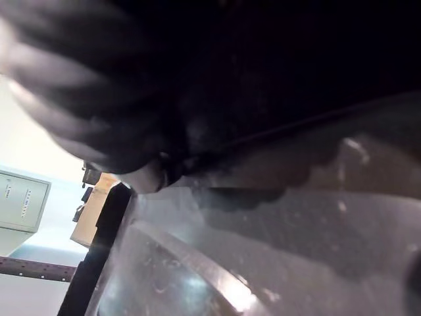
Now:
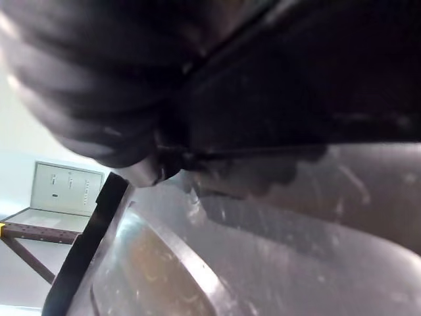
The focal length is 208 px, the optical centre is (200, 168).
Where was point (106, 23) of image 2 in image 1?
on the gripper
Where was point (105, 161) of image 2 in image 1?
on the gripper
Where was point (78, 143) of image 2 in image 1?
on the gripper
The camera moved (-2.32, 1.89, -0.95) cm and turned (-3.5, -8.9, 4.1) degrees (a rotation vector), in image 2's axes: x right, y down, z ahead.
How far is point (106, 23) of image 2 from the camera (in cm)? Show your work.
Match in image 1: it moves with the camera, so can't triangulate
Estimated depth ≈ 5.4 cm
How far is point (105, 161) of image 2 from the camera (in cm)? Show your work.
Match in image 1: it moves with the camera, so can't triangulate
Estimated depth ≈ 9.5 cm
